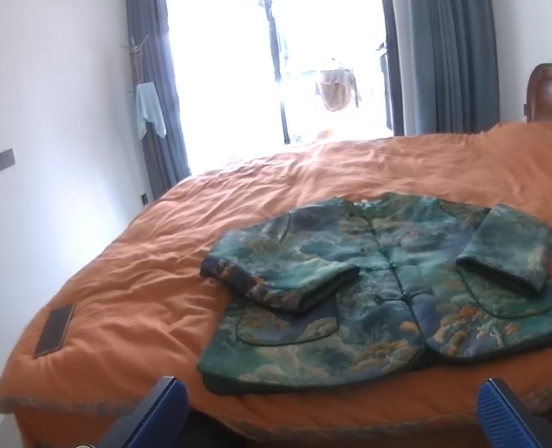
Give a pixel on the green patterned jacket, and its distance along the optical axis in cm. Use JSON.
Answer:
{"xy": [390, 315], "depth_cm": 39.9}

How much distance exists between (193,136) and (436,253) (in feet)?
9.952

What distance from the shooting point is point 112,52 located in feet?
7.926

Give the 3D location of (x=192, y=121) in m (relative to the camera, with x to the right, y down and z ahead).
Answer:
(-0.829, -1.017, 3.179)

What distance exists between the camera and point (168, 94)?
2880 mm

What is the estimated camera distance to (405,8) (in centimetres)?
235.2

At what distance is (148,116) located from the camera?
2.666 meters

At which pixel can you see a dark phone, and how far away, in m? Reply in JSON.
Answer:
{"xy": [55, 329], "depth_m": 0.596}

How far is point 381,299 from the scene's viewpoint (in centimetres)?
43.4

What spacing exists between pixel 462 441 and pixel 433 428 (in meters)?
0.057

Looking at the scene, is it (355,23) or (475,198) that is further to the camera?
(355,23)

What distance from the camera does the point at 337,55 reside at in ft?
9.857

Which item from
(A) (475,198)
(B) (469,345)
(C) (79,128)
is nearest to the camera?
(B) (469,345)

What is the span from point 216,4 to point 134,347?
10.864 feet

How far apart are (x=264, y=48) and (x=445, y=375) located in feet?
10.491

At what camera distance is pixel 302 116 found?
3213mm

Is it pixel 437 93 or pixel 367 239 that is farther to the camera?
pixel 437 93

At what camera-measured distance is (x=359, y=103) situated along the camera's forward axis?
3.132m

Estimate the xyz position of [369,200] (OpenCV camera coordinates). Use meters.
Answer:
(0.246, -0.066, 0.884)
